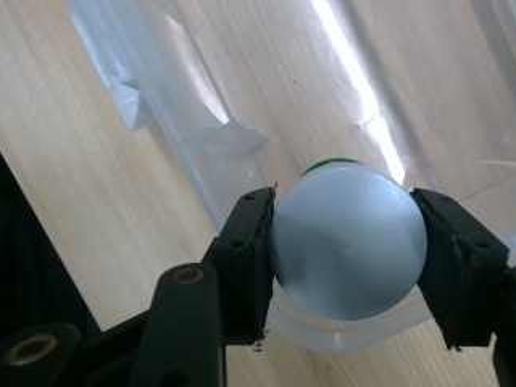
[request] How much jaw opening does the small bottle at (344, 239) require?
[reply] I'd estimate 1.5 inches.
